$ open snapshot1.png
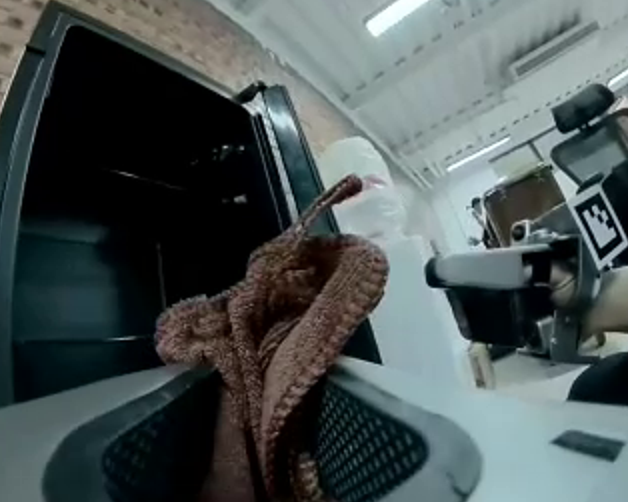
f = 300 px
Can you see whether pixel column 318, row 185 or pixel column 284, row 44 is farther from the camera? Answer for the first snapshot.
pixel column 284, row 44
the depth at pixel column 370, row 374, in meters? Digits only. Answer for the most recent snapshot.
0.09
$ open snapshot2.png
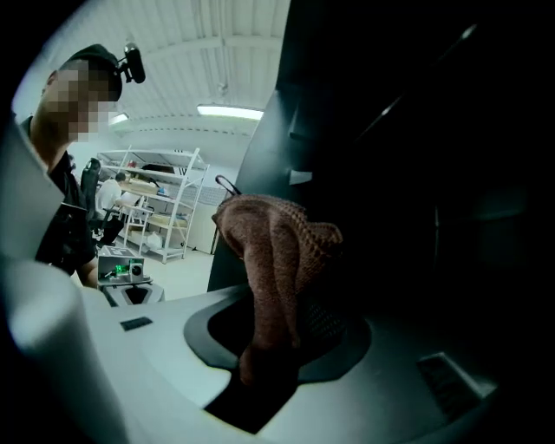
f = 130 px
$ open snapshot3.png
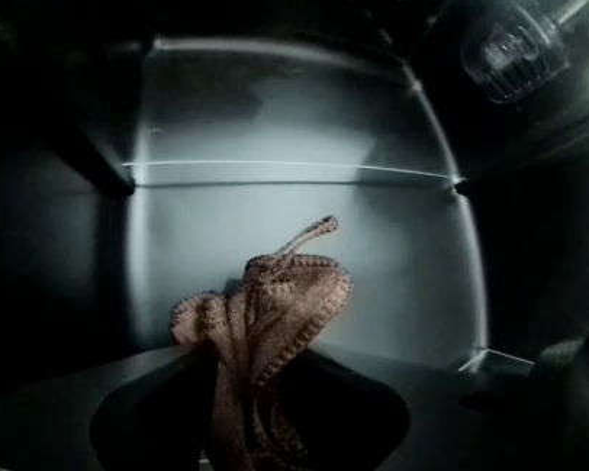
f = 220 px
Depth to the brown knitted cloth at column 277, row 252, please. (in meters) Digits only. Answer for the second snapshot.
0.08
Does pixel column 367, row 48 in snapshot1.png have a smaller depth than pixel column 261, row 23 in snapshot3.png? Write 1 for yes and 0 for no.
0
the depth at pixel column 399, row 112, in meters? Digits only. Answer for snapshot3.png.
0.20
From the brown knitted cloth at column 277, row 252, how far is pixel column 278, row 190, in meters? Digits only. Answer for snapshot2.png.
0.07
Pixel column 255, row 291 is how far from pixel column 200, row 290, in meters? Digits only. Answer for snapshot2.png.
1.64
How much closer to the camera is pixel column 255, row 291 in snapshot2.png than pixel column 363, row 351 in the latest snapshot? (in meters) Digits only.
0.06
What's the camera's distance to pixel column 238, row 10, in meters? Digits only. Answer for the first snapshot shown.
1.67
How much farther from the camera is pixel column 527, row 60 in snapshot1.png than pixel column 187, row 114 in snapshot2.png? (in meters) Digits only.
1.07
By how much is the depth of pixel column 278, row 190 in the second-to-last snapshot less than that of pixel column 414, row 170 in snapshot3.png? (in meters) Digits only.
0.07
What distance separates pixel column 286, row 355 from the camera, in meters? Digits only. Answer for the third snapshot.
0.08
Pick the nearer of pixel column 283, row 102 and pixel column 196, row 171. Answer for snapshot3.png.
pixel column 196, row 171
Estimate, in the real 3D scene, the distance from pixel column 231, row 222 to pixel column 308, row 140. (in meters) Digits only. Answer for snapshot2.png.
0.12
